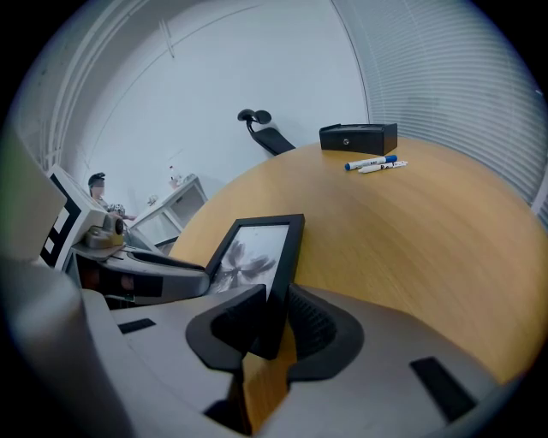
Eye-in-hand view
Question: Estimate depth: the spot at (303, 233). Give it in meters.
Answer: approx. 0.174 meters

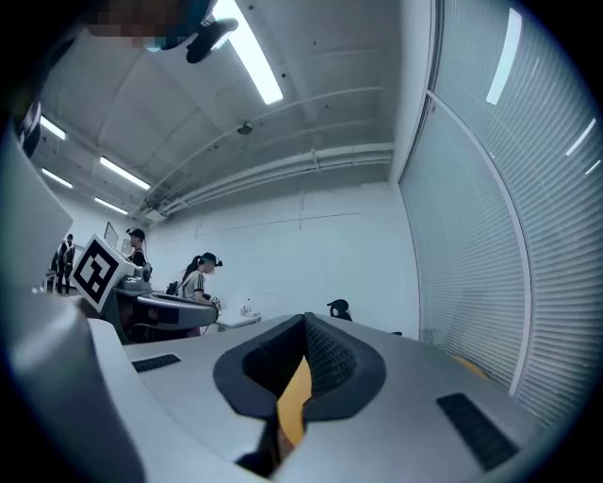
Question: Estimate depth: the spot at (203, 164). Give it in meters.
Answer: approx. 2.895 meters

